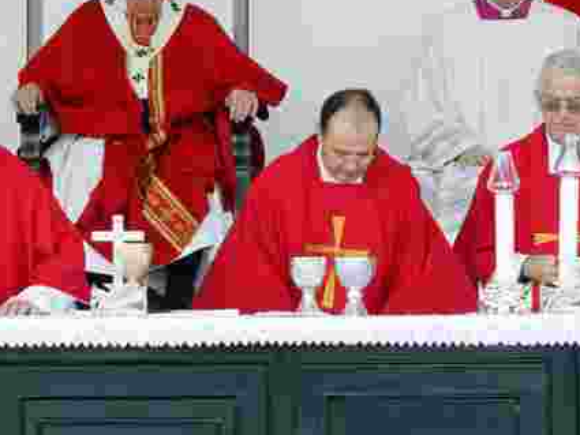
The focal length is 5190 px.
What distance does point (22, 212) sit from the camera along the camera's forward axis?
16.1 m

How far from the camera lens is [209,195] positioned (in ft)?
62.1

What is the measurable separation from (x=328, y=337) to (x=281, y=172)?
11.1 feet

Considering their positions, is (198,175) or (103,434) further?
(198,175)

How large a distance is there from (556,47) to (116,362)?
637 cm

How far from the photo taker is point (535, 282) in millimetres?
15479

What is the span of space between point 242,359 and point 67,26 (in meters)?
6.01

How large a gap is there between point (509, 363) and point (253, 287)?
276 centimetres

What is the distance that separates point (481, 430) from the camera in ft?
45.3

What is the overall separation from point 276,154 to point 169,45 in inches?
70.3

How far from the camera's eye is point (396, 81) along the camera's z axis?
21.1 meters

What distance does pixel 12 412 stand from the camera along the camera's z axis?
13.7 m

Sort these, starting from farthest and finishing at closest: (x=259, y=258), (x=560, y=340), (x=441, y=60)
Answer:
(x=441, y=60)
(x=259, y=258)
(x=560, y=340)

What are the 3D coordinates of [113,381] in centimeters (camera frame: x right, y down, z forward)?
(-47, 43, 1373)

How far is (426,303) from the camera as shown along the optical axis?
16278 millimetres

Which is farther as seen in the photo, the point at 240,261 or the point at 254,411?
the point at 240,261

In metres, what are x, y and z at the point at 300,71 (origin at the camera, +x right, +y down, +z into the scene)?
(0.04, -0.60, 21.19)

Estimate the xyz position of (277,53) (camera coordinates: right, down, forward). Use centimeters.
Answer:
(-5, -67, 2117)

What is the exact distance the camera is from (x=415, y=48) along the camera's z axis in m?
21.1

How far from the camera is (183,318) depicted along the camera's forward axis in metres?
13.6

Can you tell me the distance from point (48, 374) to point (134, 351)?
0.78 feet

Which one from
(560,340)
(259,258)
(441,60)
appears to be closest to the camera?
(560,340)

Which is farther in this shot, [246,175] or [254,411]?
[246,175]
